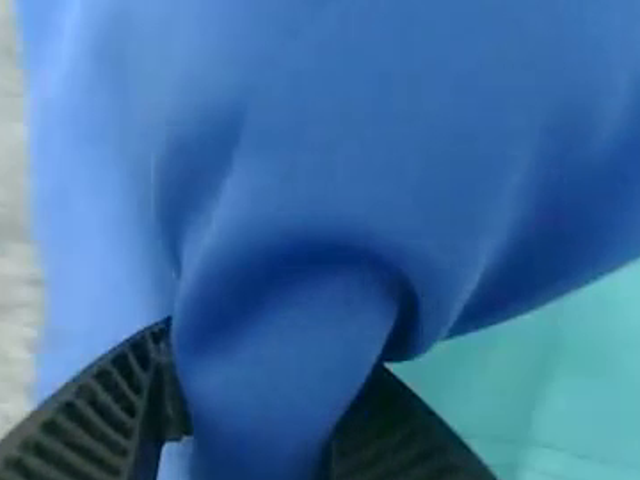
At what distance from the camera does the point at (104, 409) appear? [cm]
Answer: 10.6 cm
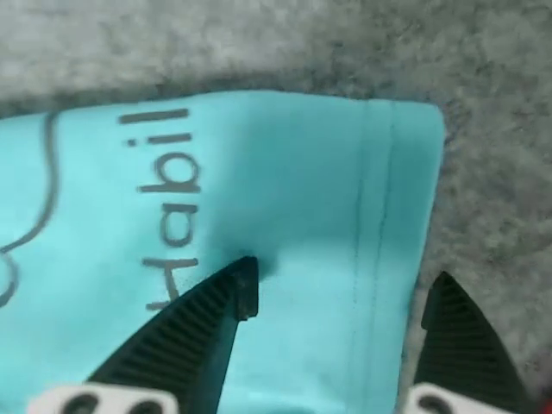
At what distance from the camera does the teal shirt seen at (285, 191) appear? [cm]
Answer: 11.3 cm
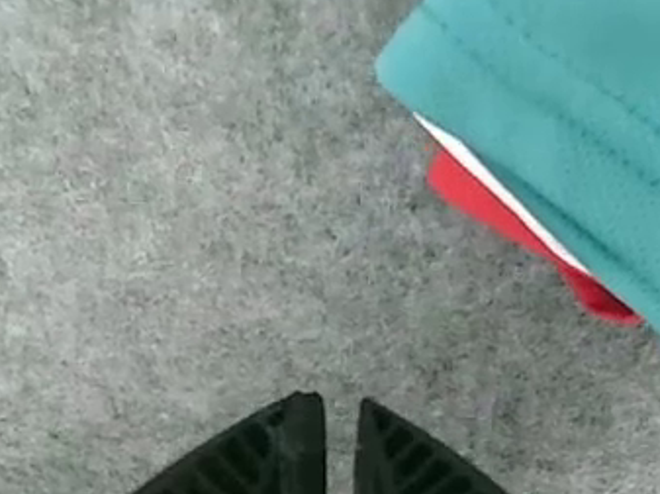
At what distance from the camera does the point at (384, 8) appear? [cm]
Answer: 17.6 cm
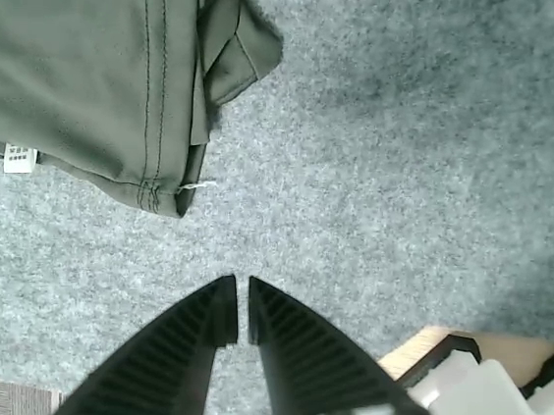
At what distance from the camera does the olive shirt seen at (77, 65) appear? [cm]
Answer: 16.6 cm
